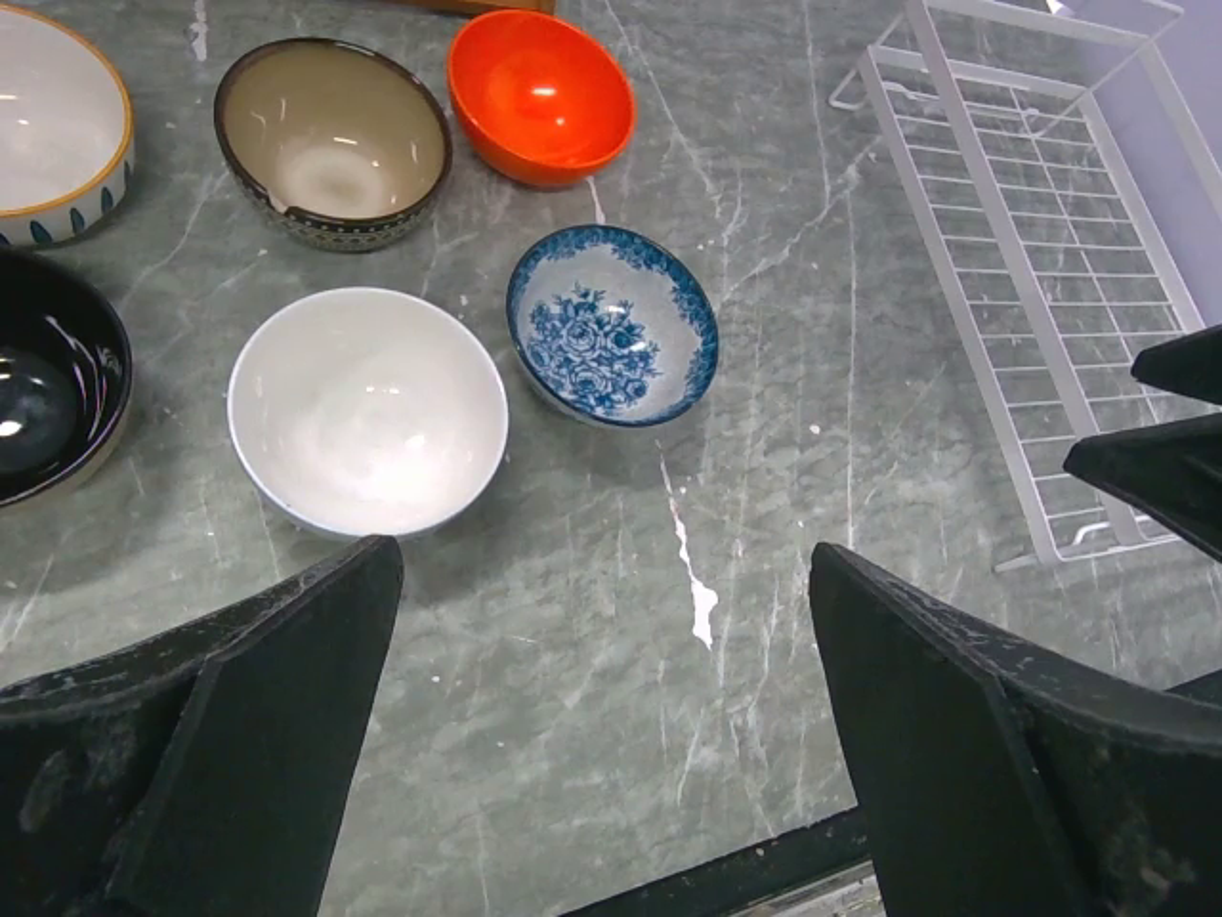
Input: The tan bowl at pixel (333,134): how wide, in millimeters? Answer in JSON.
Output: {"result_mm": 115}
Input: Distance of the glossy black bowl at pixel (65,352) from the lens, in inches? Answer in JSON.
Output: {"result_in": 13}
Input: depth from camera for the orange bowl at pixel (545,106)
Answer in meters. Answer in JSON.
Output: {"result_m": 0.47}
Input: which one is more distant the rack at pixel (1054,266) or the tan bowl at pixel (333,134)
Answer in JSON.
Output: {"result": "rack"}
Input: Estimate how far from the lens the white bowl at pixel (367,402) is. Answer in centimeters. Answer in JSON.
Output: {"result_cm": 37}
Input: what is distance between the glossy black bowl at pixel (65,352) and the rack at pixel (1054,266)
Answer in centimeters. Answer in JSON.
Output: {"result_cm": 72}
